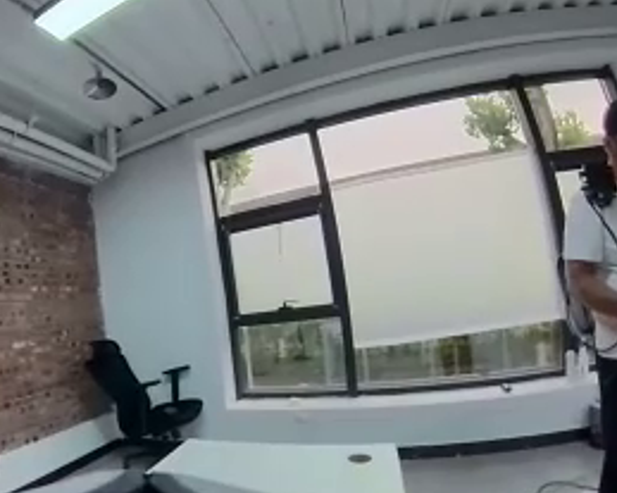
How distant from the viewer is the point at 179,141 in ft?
9.952

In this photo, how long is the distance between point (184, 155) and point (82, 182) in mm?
1023

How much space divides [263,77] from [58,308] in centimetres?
249.8

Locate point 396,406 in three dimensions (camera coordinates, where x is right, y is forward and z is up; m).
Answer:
(0.678, 2.553, -1.092)

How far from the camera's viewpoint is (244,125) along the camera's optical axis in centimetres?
297.9

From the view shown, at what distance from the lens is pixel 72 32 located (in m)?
1.345

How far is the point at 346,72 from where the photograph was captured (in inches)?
108.62

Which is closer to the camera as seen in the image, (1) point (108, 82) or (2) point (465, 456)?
(1) point (108, 82)

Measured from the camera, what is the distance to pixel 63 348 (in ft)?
7.460

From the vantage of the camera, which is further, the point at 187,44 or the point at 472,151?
the point at 472,151

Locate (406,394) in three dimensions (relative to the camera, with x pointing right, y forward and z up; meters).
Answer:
(0.793, 2.765, -1.082)

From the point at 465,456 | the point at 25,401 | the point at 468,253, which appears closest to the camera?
the point at 25,401

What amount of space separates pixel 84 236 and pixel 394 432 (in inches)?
119.37

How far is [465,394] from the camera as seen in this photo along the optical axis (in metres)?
2.637

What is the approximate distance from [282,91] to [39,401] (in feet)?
9.896

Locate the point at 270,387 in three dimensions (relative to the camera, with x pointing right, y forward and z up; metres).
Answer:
(-0.272, 2.975, -1.192)

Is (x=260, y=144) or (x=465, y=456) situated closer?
(x=465, y=456)

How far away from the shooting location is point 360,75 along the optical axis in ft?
9.315

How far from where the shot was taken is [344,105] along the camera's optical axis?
9.966ft

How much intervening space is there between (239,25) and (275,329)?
7.534ft

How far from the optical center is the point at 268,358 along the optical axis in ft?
9.863

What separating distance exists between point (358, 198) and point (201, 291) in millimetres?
1471

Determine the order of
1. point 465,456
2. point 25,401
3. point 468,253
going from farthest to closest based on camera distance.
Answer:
point 468,253 → point 465,456 → point 25,401
